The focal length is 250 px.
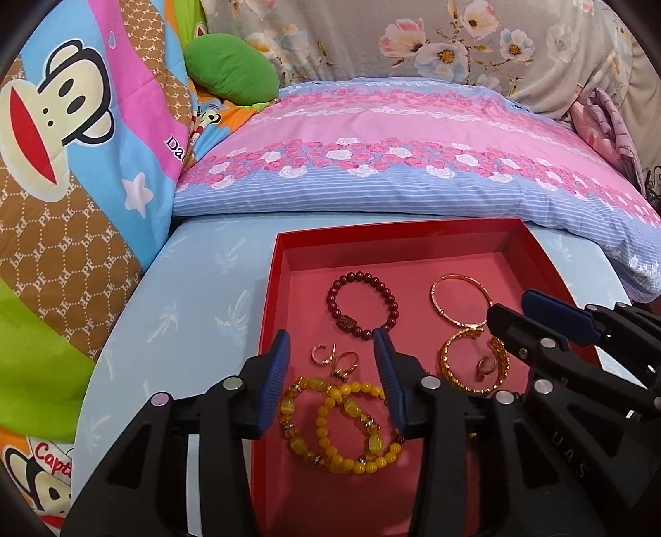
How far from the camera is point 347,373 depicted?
17.3 centimetres

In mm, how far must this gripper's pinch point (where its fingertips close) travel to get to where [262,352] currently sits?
46

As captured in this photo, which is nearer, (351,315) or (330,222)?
(351,315)

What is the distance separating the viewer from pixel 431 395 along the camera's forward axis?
0.067 meters

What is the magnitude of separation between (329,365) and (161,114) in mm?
453

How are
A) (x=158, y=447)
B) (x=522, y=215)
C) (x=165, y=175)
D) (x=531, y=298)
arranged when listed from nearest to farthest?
1. (x=158, y=447)
2. (x=531, y=298)
3. (x=522, y=215)
4. (x=165, y=175)

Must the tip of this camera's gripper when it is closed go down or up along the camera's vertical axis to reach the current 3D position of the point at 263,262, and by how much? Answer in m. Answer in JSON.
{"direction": "up", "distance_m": 0.041}

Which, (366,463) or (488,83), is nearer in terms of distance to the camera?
(366,463)

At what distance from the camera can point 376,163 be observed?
0.318m

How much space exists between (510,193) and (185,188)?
455 mm

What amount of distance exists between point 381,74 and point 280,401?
1.054 meters

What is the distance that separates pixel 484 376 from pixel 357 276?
0.459 feet

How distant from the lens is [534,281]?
0.182 m

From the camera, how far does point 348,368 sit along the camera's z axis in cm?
17.7

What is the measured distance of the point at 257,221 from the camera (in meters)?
0.315

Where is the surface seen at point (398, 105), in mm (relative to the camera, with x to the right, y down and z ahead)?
(170, -410, 530)

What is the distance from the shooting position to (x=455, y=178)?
28.4 cm

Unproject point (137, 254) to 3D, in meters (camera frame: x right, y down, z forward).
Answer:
(-0.244, -0.017, 0.252)

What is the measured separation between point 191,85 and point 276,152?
41.1 centimetres

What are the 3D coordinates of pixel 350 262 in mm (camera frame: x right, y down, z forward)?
(18, -5, 237)

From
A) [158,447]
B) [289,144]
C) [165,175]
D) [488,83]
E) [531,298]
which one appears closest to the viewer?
[158,447]

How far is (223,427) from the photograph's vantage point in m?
0.055

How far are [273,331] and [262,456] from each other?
0.086m

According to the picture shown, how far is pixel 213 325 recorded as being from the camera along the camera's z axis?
0.215 m

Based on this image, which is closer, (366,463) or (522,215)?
(366,463)

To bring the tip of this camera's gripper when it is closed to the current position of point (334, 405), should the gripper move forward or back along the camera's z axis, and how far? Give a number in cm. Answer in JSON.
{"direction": "forward", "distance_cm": 1.9}

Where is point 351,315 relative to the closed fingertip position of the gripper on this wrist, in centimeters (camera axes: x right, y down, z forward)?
(1.7, 0.4, 7.7)
